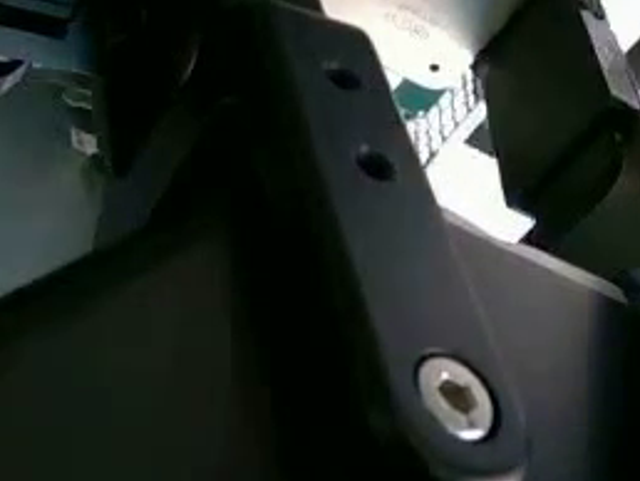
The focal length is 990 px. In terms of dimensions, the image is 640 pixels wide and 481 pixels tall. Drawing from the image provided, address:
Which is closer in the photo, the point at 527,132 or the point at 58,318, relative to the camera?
the point at 58,318

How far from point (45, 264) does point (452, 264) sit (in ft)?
0.929

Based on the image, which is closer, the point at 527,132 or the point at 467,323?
the point at 467,323

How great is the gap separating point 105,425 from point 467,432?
0.024m

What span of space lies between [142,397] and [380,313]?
1.7 cm

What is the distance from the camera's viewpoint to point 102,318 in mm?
70

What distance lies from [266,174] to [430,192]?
1.4cm

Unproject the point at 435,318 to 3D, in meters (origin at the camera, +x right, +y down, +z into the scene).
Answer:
(0.008, 0.006, 0.073)

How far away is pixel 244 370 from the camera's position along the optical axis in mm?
73

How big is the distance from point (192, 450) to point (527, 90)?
0.322 ft

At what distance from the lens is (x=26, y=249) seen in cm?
34.2

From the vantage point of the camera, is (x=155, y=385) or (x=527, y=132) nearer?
(x=155, y=385)

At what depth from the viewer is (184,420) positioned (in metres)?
0.068

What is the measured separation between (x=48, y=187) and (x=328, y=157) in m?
0.303

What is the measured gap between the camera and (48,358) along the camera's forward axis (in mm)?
66

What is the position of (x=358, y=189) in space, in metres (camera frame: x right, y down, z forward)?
(0.003, -0.004, 0.079)

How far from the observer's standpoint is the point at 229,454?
0.067 m

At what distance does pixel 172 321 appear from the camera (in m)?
0.073

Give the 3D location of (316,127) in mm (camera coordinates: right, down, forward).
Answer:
(0, -9, 82)

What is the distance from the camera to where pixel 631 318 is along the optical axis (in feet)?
0.323

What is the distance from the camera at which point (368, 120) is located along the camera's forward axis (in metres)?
0.087
